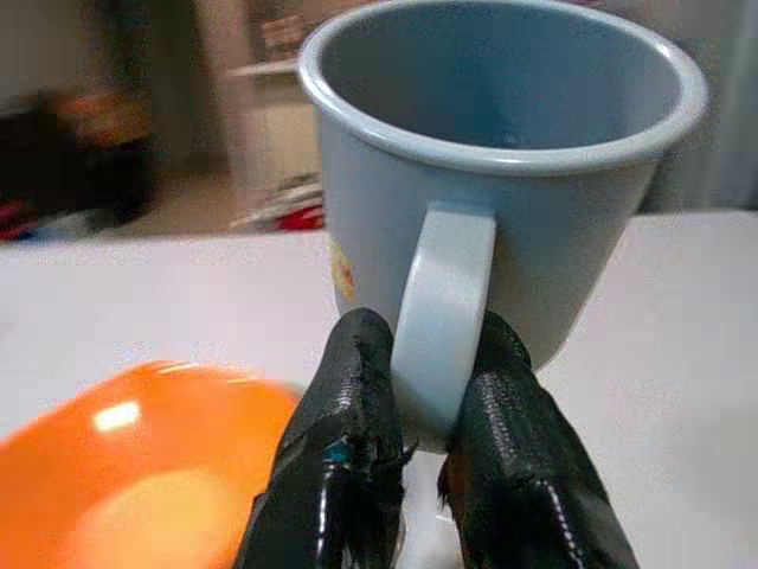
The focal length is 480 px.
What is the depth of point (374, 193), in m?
0.096
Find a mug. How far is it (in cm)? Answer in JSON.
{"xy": [495, 133], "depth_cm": 15.2}
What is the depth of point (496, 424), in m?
0.063
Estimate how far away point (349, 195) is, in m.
0.104
